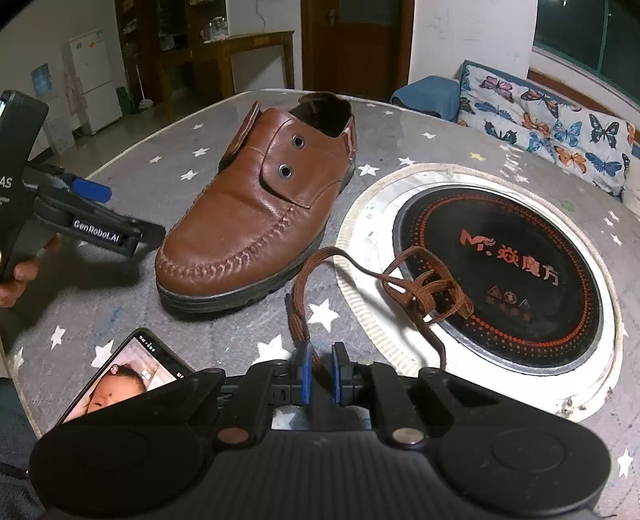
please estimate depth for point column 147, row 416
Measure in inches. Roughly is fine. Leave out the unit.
2
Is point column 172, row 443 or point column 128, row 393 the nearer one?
point column 172, row 443
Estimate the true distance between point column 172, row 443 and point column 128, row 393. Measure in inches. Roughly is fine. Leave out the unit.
5
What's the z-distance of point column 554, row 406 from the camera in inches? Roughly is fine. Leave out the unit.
6
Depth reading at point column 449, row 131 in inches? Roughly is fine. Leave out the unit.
17
